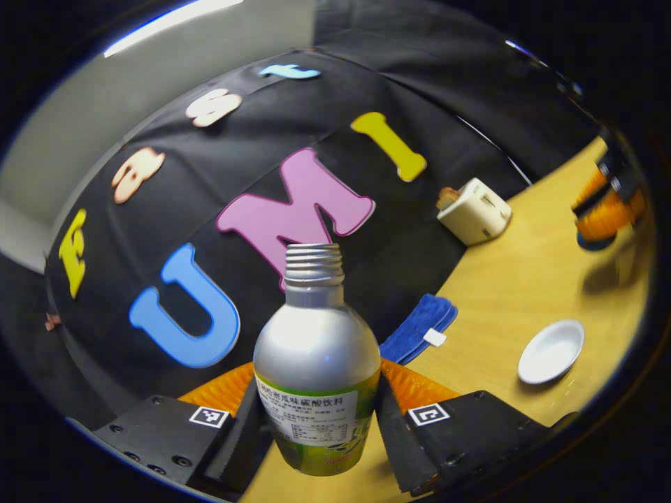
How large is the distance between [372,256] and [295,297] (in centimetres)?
51.7

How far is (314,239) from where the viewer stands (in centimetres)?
54.5

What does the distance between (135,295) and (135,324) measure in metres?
0.100

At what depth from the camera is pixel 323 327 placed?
8.7cm

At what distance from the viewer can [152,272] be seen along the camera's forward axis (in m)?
0.452

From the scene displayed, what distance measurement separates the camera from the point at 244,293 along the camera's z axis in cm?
48.8

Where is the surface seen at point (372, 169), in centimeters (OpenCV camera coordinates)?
(11.6, -28.6, 63.9)

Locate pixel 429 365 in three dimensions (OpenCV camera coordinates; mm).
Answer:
(193, 256, 364)

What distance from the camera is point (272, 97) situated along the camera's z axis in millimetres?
616

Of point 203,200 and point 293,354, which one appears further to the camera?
point 203,200

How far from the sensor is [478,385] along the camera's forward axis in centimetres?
20.8

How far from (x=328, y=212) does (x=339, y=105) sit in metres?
0.475

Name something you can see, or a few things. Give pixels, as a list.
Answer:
- silver water bottle [316,363]
- teacup [551,351]

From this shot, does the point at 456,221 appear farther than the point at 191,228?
Yes

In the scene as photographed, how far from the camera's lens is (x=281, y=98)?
2.024 feet

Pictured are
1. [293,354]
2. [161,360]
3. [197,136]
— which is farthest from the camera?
[197,136]

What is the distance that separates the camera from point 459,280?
23.02 inches

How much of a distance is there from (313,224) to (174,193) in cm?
43.4
